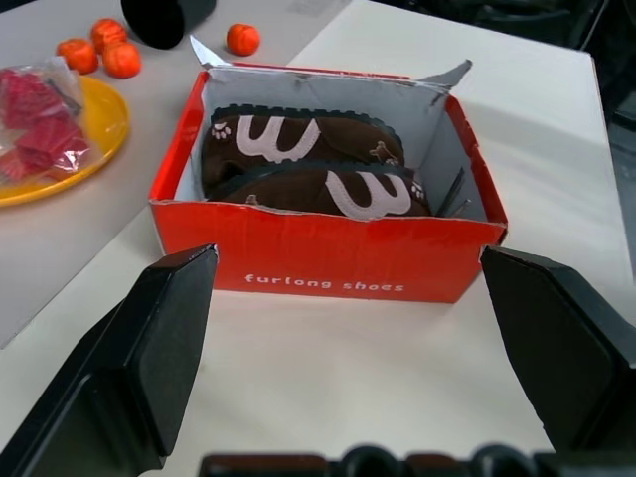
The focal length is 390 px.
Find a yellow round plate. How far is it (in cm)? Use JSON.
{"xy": [106, 116], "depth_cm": 37.6}
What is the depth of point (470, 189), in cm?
26.9
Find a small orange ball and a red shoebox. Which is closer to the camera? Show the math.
Small orange ball: pixel (243, 37), depth ~ 48.7 cm
Red shoebox: pixel (413, 258), depth ~ 24.3 cm
Compare the depths: 24.3 < 48.7
Closer to the camera: red shoebox
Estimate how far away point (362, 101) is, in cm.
31.8
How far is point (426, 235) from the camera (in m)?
0.225
